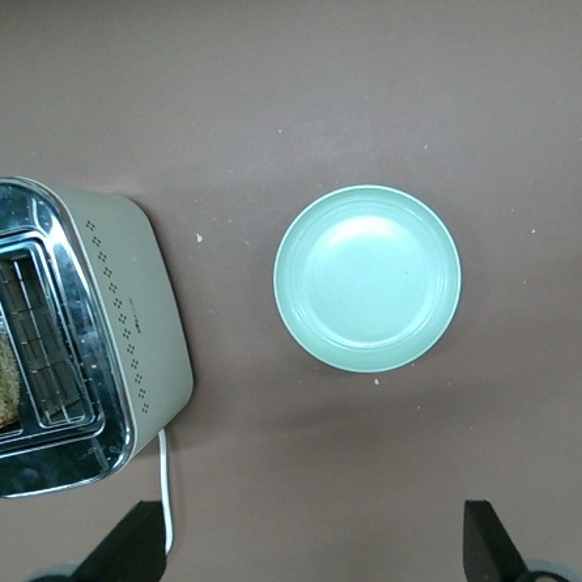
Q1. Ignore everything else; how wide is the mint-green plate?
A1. 197 mm

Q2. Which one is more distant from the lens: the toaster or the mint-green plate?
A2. the mint-green plate

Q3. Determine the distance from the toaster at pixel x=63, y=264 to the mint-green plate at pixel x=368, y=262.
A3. 292 mm

